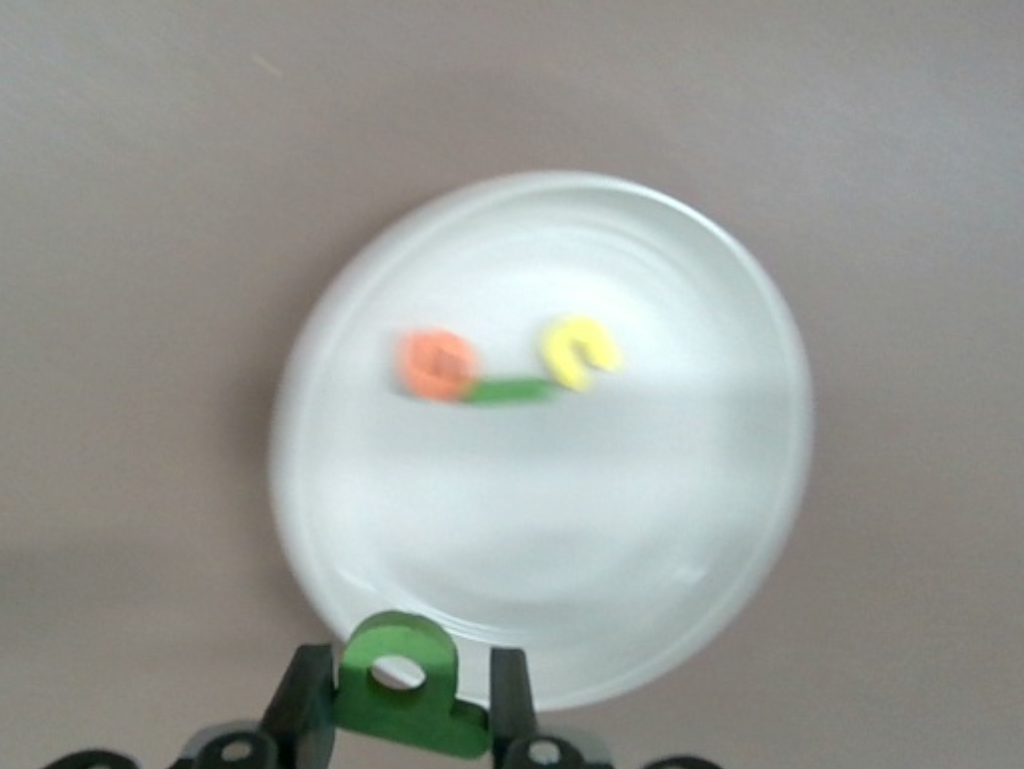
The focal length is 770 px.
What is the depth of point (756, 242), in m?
0.304
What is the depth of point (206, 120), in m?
0.249
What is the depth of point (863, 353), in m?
0.327
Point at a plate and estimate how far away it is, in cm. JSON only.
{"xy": [542, 435], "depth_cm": 29.8}
